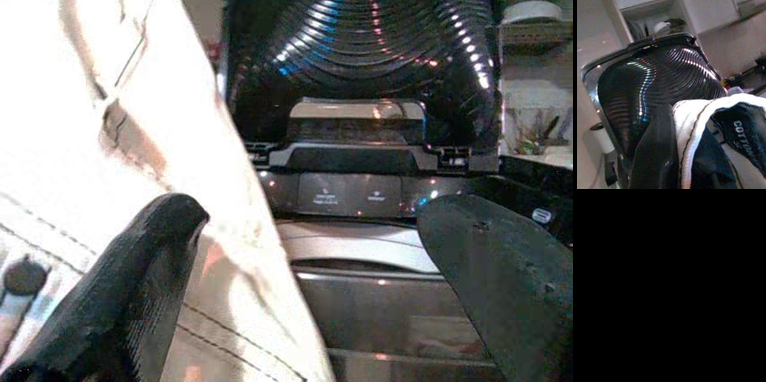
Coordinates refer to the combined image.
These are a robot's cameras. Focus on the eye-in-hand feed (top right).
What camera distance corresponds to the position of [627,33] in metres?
1.003

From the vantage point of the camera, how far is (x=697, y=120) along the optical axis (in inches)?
2.52

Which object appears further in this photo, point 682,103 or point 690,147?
point 682,103

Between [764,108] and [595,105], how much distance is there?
40.1cm

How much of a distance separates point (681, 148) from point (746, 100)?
34 mm

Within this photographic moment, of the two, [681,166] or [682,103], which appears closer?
[681,166]

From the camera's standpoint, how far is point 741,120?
7.8cm

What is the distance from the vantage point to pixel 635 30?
3.497 ft

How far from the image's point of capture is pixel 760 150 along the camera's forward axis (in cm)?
8.0

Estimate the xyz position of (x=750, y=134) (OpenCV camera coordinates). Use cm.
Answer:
(3.7, 1.9, 7.9)

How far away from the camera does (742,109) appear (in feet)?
0.247

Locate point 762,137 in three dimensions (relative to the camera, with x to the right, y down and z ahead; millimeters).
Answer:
(42, 20, 77)

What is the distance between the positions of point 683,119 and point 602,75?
398 mm

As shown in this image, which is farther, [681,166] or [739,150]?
[739,150]

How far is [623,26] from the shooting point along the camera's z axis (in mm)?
996

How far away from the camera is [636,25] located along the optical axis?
3.531 feet

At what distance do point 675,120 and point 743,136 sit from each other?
0.036m
